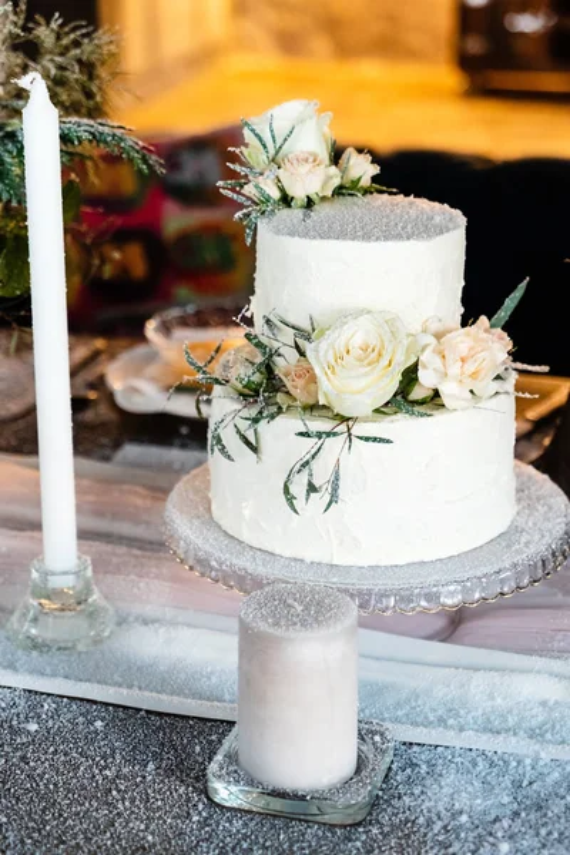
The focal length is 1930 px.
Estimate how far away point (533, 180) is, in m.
2.188
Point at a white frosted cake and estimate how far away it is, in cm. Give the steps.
Location: (361, 376)
Opposite edges: (301, 103), (386, 565)
Size in pixels = sqrt((386 - 301)^2 + (565 - 103)^2) = 470 px
Actual size ≈ 30.2 cm
Distance = focal length * actual size / size in pixels = 1930 * 30.2 / 470 = 124.0 cm
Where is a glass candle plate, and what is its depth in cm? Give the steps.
Location: (308, 801)
Opposite edges: (208, 791), (384, 777)
Size in pixels = sqrt((384 - 208)^2 + (791 - 777)^2) = 177 px
Actual size ≈ 10.1 cm
Distance = focal length * actual size / size in pixels = 1930 * 10.1 / 177 = 110.1 cm
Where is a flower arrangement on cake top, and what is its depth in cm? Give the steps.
Location: (354, 381)
Opposite edges: (211, 426), (510, 349)
Size in pixels = sqrt((510 - 211)^2 + (426 - 349)^2) = 309 px
Actual size ≈ 19.3 cm
Distance = focal length * actual size / size in pixels = 1930 * 19.3 / 309 = 120.5 cm
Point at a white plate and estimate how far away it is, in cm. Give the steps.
Location: (148, 385)
Opposite edges: (110, 362), (205, 415)
Size in pixels = sqrt((205 - 110)^2 + (415 - 362)^2) = 109 px
Actual size ≈ 9.5 cm
Distance = focal length * actual size / size in pixels = 1930 * 9.5 / 109 = 168.2 cm
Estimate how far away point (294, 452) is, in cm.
123.3
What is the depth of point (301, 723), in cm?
108.4
